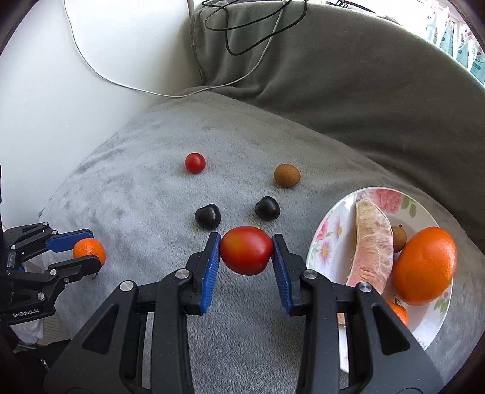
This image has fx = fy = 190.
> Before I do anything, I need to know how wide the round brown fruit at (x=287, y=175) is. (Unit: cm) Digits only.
2.9
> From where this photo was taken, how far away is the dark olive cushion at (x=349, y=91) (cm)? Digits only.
20.4
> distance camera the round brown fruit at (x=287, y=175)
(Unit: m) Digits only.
0.188
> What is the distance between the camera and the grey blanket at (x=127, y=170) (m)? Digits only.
0.233
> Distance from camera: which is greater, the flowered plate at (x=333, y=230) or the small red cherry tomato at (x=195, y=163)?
small red cherry tomato
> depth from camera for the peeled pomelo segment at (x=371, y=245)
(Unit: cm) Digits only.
12.5
